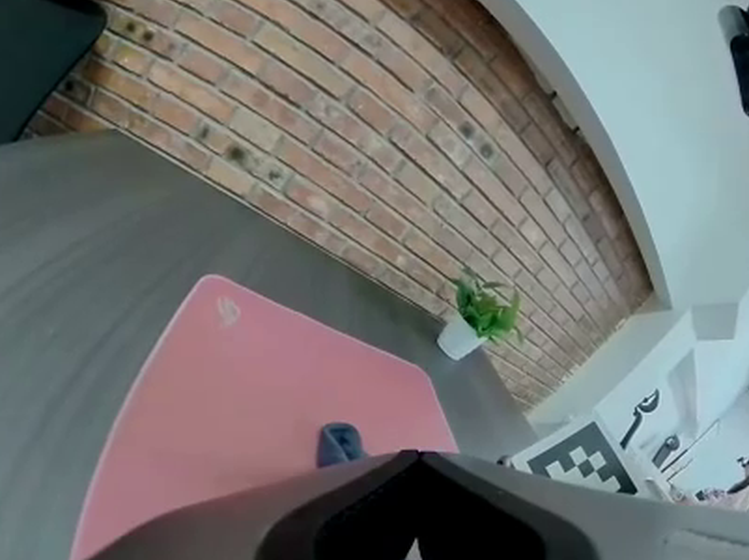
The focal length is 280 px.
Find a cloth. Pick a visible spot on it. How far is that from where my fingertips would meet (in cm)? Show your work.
Where the fingertips would meet: at (436, 448), depth ≈ 11.0 cm
Cloth: at (339, 443), depth ≈ 25.0 cm
Forward = object depth − fingertip depth = 25.0 − 11.0 = 14.0 cm
Right of the fingertips ≈ -8.2 cm
Down from the fingertips ≈ 6.5 cm
Distance = √(forward² + right² + down²) = √(14.0² + (-8.2)² + 6.5²) = 17.5 cm
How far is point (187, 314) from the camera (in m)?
0.255
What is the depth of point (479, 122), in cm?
58.3
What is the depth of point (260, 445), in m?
0.216
